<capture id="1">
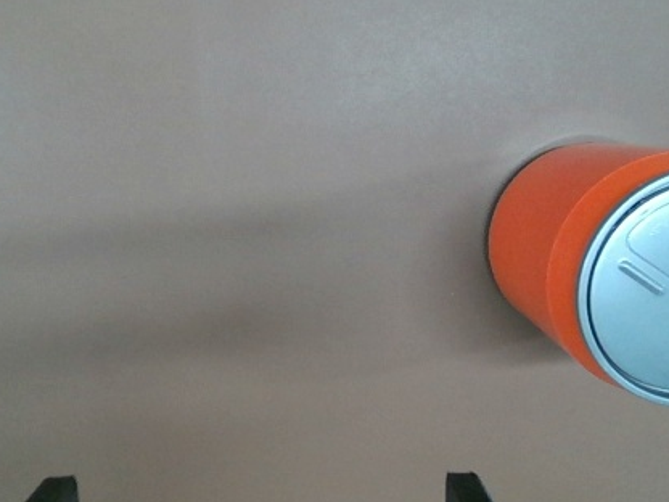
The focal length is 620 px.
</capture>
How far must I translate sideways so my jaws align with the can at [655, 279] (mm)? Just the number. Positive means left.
-241
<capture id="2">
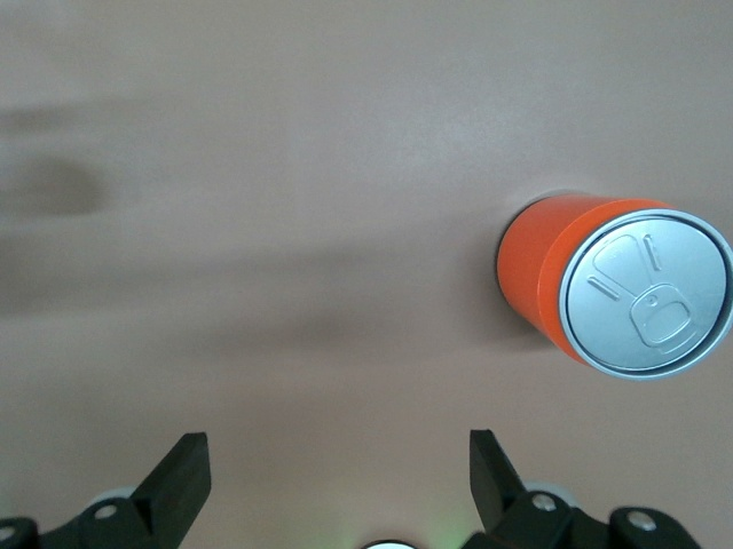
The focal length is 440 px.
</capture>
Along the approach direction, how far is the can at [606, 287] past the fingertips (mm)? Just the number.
243
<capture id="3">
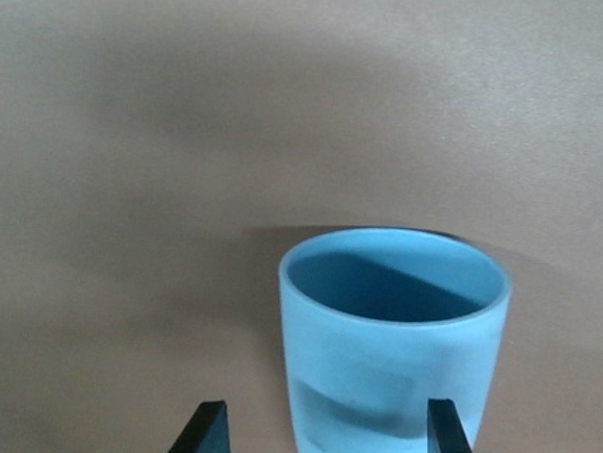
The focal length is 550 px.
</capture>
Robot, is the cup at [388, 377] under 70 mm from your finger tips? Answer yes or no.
yes
